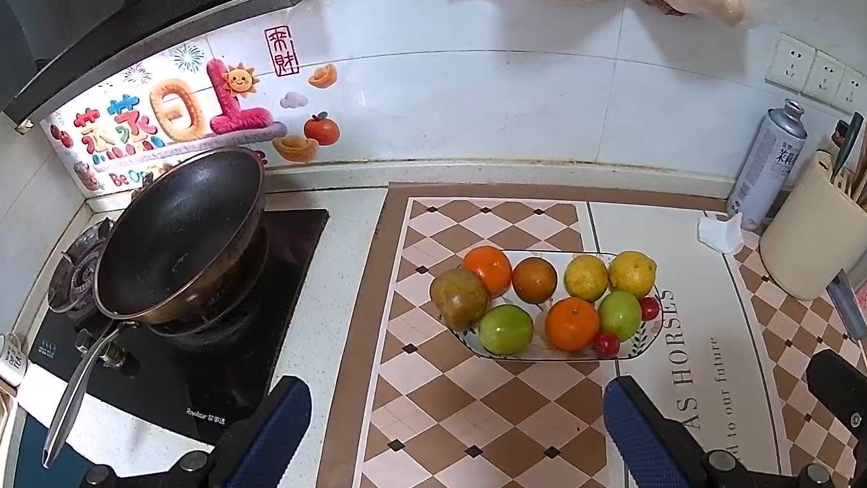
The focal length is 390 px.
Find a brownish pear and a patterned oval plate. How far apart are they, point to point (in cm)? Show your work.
Brownish pear: at (458, 296), depth ≈ 40.2 cm
Patterned oval plate: at (638, 341), depth ≈ 42.7 cm
Offset in the image plane ≈ 22.6 cm
Depth offset = 42.7 - 40.2 = 2.5 cm
Straight-line distance = √(offset in the image plane² + depth offset²) = √(22.6² + 2.5²) = 22.7 cm
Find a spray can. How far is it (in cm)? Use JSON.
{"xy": [765, 162], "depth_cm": 45.4}
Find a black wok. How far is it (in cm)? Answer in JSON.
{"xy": [183, 234], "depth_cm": 51.5}
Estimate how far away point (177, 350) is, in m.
0.46
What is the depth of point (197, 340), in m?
0.47
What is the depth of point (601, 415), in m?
0.39
